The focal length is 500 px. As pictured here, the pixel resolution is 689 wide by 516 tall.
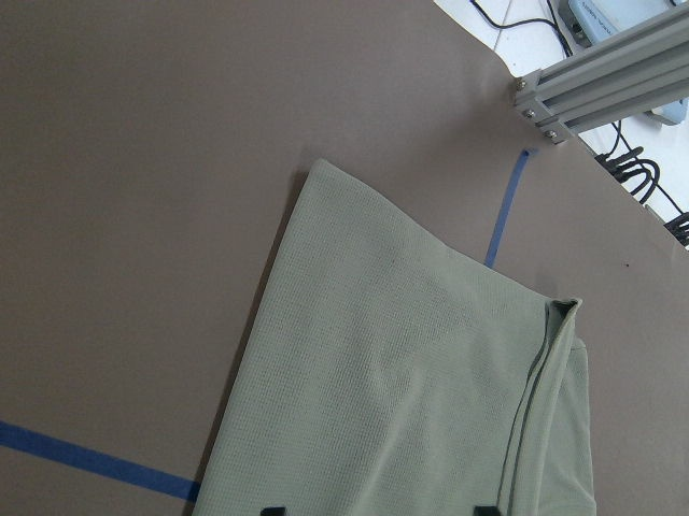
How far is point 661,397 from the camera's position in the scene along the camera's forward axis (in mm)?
536

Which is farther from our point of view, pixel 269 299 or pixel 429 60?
pixel 429 60

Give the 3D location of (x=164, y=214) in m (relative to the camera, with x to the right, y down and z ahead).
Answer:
(-0.102, -0.026, 0.283)

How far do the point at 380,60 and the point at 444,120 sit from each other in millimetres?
71

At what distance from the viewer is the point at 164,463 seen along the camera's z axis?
0.882 ft

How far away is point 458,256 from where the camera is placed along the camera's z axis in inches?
15.67

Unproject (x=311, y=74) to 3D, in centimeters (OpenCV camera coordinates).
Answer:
(-2.3, -12.8, 34.4)

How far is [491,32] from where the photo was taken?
60.6 cm

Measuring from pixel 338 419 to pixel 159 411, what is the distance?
11.3 centimetres

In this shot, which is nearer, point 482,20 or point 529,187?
point 529,187

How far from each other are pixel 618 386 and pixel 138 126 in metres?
0.49

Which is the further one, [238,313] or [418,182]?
[418,182]

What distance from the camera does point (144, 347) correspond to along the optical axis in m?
0.27

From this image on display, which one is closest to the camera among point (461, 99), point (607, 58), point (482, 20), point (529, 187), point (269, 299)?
point (269, 299)

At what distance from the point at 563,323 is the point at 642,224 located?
7.44 inches

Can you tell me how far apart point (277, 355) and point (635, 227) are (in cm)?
43.7

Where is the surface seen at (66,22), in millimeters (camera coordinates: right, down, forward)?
(-149, -128, 267)

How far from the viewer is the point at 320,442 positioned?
316 millimetres

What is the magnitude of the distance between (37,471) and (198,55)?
0.795 ft

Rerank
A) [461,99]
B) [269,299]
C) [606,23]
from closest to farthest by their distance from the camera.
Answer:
[269,299] → [461,99] → [606,23]

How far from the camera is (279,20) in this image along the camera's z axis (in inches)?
13.18

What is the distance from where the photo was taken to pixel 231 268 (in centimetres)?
30.0

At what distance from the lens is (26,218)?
248 mm
